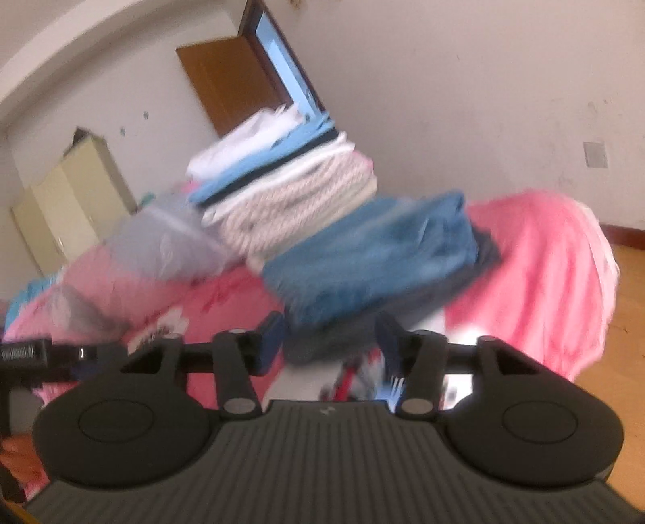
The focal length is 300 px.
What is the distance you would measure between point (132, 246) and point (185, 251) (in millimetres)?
144

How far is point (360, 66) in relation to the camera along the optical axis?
4.672 feet

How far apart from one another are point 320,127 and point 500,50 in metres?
0.839

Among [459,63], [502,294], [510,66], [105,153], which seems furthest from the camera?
[105,153]

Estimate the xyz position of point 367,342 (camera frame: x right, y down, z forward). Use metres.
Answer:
(0.034, 0.080, 0.245)

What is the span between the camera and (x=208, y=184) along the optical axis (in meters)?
0.370

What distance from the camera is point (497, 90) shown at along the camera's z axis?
0.861 metres

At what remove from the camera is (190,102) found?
7.818 ft

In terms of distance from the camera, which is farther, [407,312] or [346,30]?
[346,30]

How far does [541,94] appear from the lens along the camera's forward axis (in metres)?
0.710

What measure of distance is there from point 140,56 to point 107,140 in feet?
2.922

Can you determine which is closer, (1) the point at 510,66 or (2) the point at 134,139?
(1) the point at 510,66

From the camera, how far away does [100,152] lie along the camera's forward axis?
1.873 m

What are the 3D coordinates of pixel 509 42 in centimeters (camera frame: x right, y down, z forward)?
(60.1, -68.2, 68.2)

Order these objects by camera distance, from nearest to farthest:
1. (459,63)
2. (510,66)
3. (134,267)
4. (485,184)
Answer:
(134,267), (510,66), (459,63), (485,184)

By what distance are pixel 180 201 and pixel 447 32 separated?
109.4 centimetres

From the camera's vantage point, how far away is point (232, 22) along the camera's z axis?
7.662 ft

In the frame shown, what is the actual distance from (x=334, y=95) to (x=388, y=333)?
2.006 metres

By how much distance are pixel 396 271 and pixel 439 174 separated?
1356 millimetres

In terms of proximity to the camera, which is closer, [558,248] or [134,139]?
[558,248]

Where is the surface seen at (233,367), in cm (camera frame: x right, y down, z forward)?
(-2.4, 3.1, 7.1)

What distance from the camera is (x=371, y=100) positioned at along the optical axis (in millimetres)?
1548

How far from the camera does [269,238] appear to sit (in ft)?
1.360
